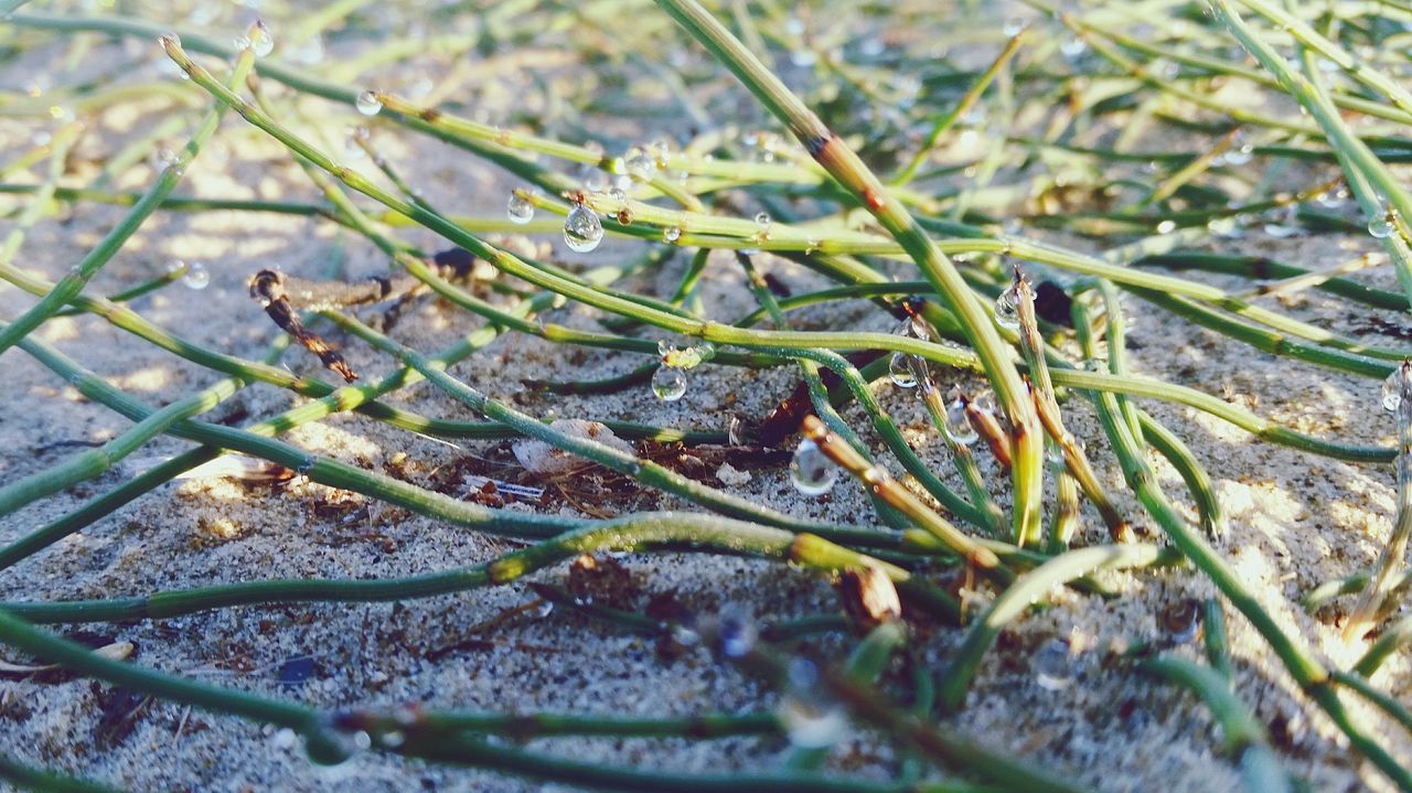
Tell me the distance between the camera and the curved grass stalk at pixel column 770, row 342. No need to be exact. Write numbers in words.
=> Four inches.
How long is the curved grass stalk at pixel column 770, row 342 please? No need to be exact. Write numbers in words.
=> Four inches.
